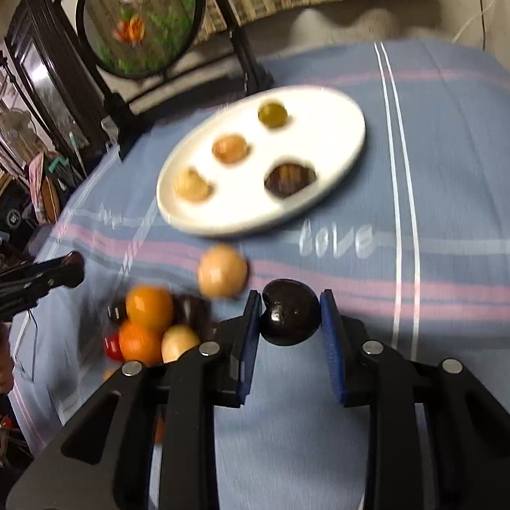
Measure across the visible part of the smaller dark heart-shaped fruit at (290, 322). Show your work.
Real size ≈ 3.1 cm
Edges: (290, 279), (290, 346)
Apparent size = 346 − 279 = 67 px
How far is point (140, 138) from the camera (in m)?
0.536
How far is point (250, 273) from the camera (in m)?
0.220
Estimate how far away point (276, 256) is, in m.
0.222
